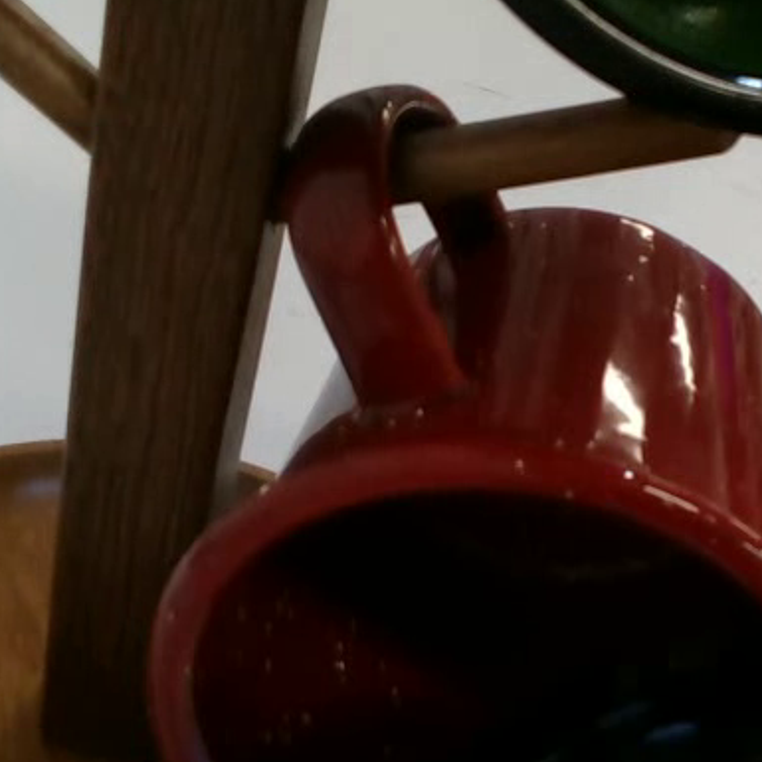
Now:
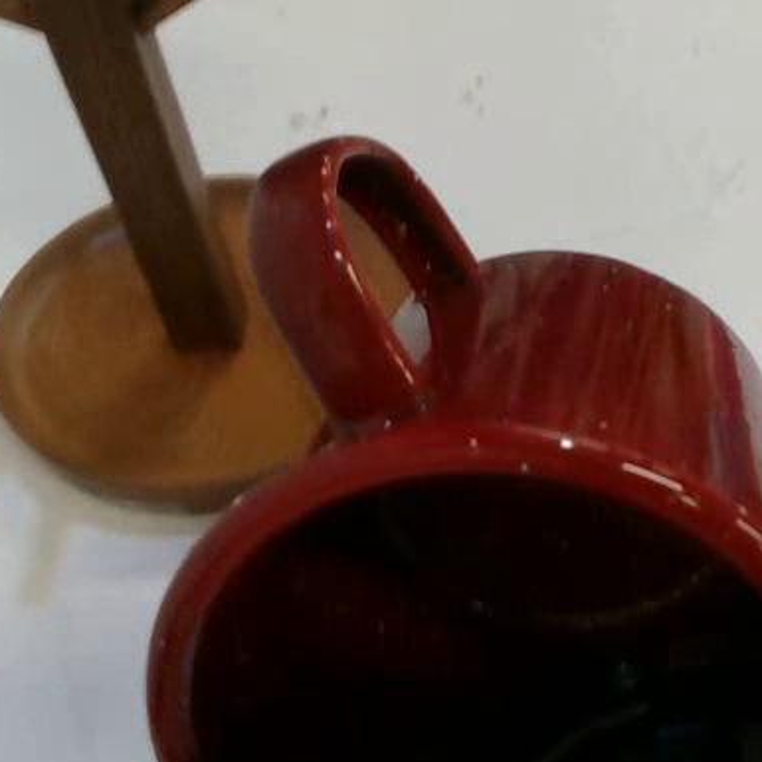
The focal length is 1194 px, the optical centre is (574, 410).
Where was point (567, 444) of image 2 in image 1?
moved
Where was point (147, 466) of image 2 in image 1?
out of view
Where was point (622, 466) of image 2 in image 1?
moved
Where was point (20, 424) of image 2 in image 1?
out of view
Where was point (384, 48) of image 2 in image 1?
hidden
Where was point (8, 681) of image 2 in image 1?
out of view
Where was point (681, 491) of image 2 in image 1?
moved
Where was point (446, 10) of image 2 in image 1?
hidden
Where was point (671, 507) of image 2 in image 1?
moved
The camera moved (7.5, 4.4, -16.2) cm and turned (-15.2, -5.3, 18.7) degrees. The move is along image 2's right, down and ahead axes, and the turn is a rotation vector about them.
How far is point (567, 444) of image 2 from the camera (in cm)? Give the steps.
In image 1: it moved, so can't triangulate
Estimated depth ≈ 12.4 cm
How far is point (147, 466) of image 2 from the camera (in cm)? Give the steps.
In image 1: out of view, so can't triangulate
Estimated depth ≈ 38.3 cm
